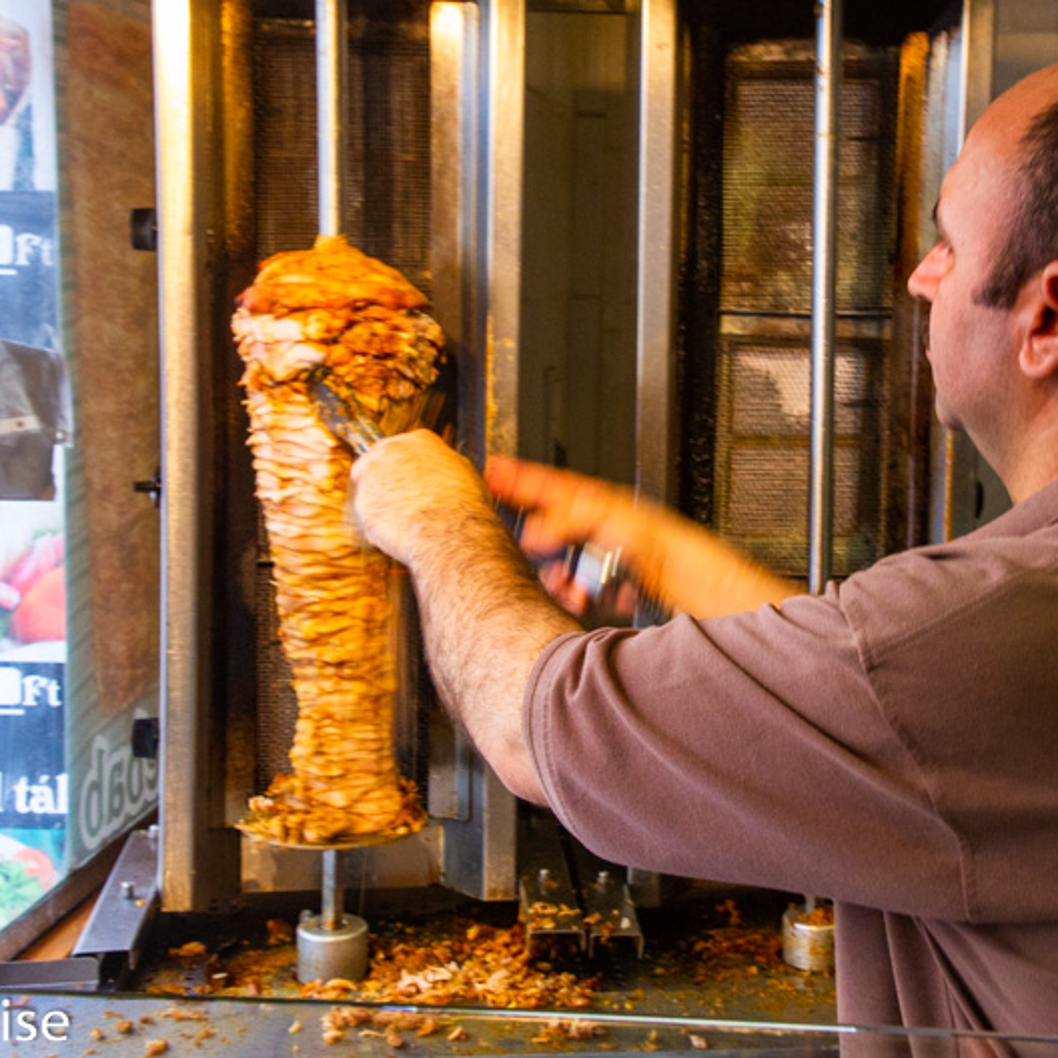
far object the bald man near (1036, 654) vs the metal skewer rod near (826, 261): the metal skewer rod
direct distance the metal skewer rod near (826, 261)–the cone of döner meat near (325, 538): 50 cm
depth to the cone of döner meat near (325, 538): 148 cm
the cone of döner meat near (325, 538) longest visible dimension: 51 cm
